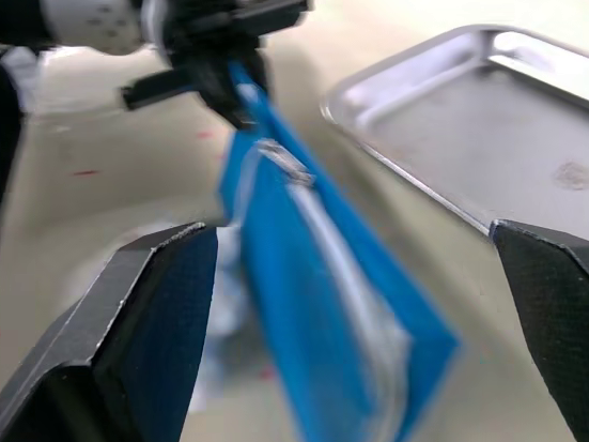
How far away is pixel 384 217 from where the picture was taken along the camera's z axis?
0.23 meters

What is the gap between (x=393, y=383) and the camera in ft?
0.33

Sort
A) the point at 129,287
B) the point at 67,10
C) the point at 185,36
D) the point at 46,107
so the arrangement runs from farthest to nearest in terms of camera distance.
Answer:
the point at 46,107 → the point at 67,10 → the point at 185,36 → the point at 129,287

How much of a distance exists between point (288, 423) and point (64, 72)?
353 millimetres

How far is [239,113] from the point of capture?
206 mm

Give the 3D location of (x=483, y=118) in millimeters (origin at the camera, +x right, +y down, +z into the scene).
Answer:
(136, -74, 295)

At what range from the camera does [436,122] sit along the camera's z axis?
0.959ft

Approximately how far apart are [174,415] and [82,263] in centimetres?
17.9

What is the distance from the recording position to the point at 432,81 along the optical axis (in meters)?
0.32

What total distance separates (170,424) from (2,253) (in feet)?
0.71

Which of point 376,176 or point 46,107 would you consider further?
point 46,107

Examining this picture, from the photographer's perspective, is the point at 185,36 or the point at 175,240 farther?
the point at 185,36

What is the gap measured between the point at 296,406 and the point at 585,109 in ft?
0.97

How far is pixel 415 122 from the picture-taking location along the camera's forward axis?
0.29m

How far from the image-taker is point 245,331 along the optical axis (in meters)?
0.19

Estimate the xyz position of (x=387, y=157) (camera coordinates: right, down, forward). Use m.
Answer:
(0.057, -0.039, 0.258)

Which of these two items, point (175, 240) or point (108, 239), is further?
point (108, 239)

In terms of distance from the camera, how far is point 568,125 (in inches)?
11.29

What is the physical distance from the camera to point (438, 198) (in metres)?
0.24

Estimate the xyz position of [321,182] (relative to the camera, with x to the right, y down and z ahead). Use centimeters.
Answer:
(0.9, -1.3, 14.1)

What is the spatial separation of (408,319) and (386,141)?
19.2 centimetres

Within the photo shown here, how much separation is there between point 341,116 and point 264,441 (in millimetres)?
206

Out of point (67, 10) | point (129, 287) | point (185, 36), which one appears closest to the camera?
point (129, 287)
